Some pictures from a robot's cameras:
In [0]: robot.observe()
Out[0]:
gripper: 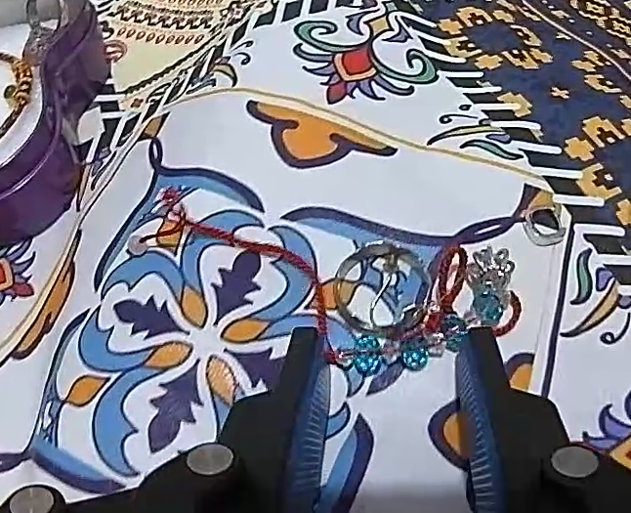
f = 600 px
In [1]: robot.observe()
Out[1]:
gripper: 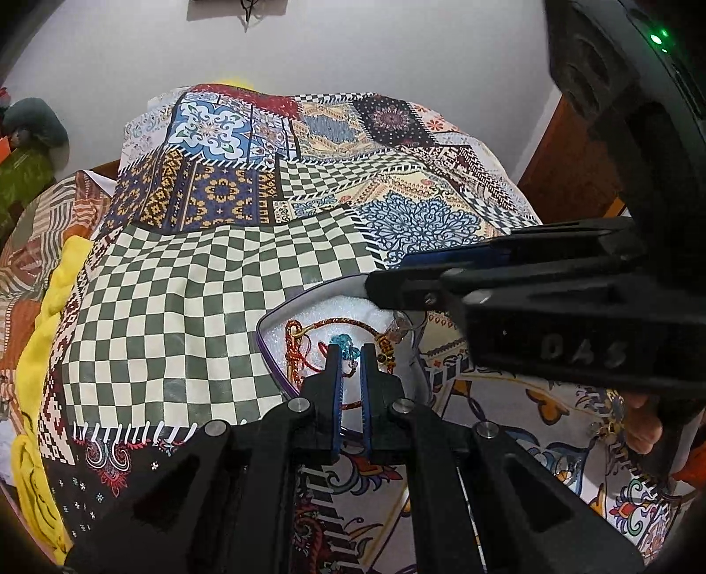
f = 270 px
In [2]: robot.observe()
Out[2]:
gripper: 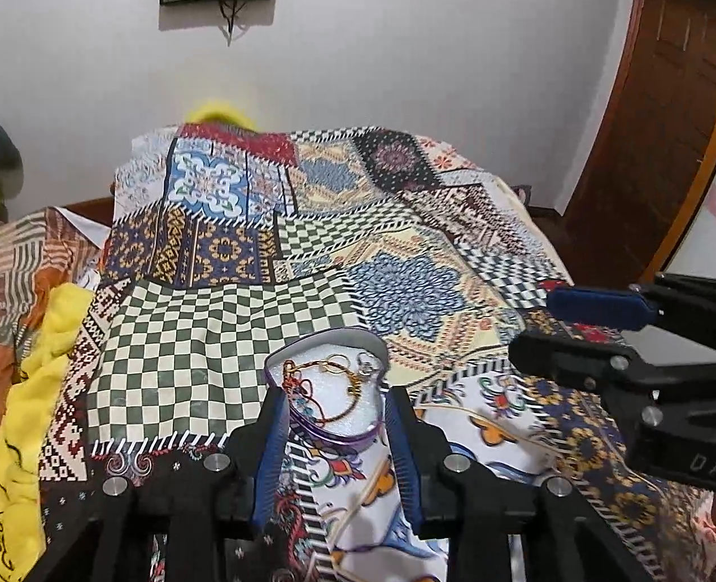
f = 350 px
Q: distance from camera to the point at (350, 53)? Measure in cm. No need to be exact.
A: Close to 112 centimetres.
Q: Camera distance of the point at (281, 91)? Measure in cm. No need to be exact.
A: It's about 115 centimetres away.
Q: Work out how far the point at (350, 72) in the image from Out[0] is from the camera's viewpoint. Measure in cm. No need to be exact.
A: Maybe 18 centimetres.
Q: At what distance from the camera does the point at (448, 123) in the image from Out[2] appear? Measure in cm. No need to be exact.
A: I'd estimate 146 centimetres.
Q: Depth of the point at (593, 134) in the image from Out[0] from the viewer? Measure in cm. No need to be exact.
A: About 16 centimetres from the camera.
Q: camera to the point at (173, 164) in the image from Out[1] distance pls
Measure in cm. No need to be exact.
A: 24 centimetres.
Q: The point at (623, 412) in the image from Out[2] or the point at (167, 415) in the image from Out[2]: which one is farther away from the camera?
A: I'd go with the point at (167, 415) in the image from Out[2].
